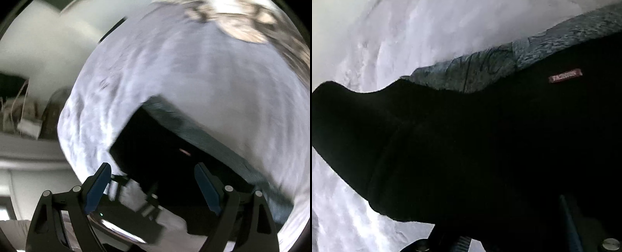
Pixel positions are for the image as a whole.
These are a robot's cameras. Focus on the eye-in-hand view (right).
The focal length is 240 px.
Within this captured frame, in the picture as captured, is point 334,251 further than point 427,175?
Yes

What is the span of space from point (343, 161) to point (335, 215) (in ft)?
1.018

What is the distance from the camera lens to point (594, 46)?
148 millimetres

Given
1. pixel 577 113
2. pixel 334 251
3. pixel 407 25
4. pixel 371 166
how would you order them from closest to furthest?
pixel 371 166, pixel 577 113, pixel 334 251, pixel 407 25

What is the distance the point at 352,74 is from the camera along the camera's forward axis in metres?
0.480

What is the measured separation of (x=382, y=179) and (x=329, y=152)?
0.032m

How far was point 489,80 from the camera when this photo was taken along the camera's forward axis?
0.596ft

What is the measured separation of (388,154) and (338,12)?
4.245ft

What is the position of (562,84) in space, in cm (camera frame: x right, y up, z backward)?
(6.5, 2.9, -15.1)

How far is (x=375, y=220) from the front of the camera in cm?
25.4

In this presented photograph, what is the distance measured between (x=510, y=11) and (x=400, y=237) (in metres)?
0.268

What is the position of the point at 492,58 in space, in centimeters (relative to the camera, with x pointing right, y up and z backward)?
(1.9, 5.4, -18.4)

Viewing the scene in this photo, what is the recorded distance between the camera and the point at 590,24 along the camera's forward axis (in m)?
0.152

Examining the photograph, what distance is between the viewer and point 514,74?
17.3cm

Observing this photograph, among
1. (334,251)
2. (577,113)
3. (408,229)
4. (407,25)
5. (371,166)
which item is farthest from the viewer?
(407,25)

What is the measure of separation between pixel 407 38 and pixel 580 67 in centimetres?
29.4

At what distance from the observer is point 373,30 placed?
0.509 m

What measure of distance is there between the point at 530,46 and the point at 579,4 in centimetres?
8.1

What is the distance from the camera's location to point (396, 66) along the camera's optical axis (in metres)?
0.343

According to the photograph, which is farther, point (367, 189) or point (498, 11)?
point (498, 11)

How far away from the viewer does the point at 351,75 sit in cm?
47.7

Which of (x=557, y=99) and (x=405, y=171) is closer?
(x=405, y=171)

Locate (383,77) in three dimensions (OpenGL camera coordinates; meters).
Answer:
(-0.134, 0.076, -0.356)
